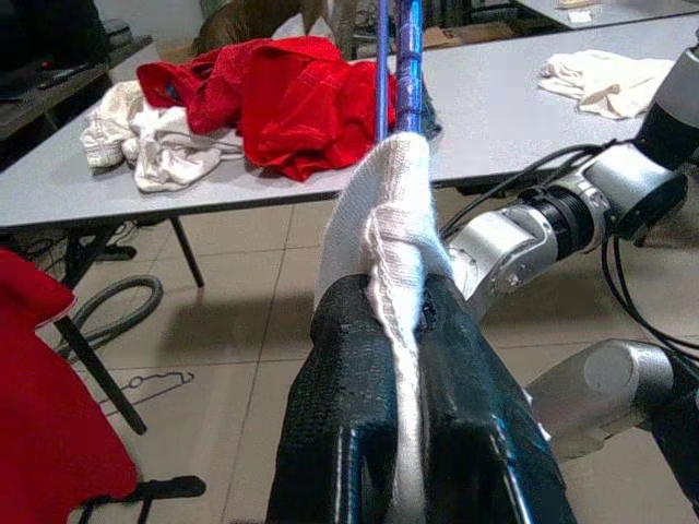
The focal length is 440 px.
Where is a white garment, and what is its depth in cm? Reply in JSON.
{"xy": [615, 86], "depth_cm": 79.4}
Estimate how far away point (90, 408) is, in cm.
82.3
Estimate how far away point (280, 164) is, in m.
0.728
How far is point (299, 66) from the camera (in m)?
0.731
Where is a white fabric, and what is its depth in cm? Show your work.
Position in the image: (129, 130)
Opposite edges: (138, 188), (179, 107)
Size in pixels = √((179 - 138)² + (188 - 107)²) = 91 px
True size ≈ 16.6 cm
Depth = focal length × true size / size in pixels = 440 × 16.6 / 91 = 80.3 cm
